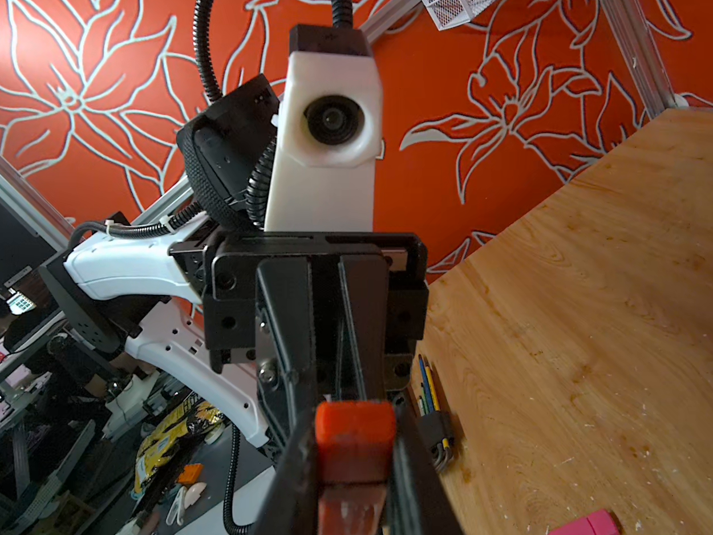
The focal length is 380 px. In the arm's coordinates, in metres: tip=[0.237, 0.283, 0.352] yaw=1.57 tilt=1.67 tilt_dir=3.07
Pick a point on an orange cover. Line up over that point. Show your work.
Orange cover: at (349, 517)
Spot straight below the gripper: below the image
Offset right in the image ≈ -0.007 m
Offset up in the image ≈ -0.014 m, ignoring height (the point only appears above the landing spot because of the viewpoint)
Image right, in the arm's axes = (cos(yaw), sin(yaw)) = (cos(1.57), sin(1.57)) = (0.001, 1.000)
Image up, in the arm's axes = (-sin(yaw), cos(yaw)) = (-1.000, 0.001)
Move = offset right · image right + offset up · image up = -0.007 · (0.001, 1.000) + (-0.014) · (-1.000, 0.001) = (0.014, -0.007) m
Goal = tip + move = (0.237, 0.283) + (0.014, -0.007) = (0.251, 0.276) m
Distance to move = √(0.014² + (-0.007)²) = 0.016 m
Already lined up (within 0.02 m)? 0.016 < 0.02, so yes
